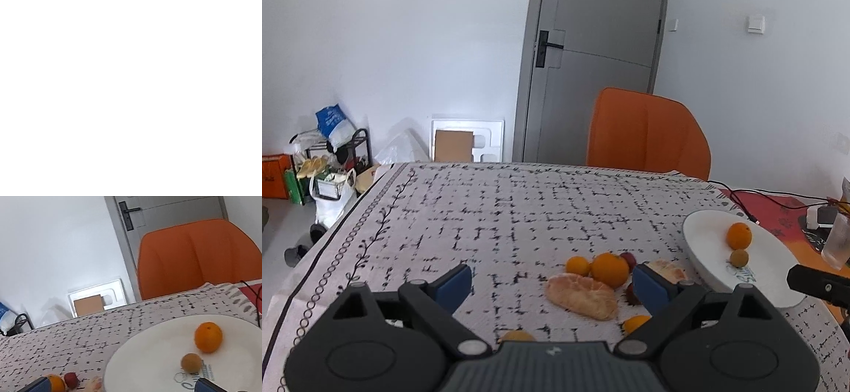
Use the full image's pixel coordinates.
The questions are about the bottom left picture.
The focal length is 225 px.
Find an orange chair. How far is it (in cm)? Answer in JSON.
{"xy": [199, 259], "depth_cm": 76.7}
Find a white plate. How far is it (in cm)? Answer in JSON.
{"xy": [145, 385], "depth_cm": 27.3}
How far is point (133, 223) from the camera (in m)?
1.566
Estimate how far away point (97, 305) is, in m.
1.821
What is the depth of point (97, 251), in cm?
170.1
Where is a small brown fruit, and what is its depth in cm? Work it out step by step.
Pixel: (190, 362)
Edges: (188, 373), (195, 353)
Span in pixels = √((195 − 188)² + (373 − 353)²) = 21 px
Real span ≈ 2.6 cm
Distance = focal length × real span / span in pixels = 225 × 2.6 / 21 = 27.9 cm
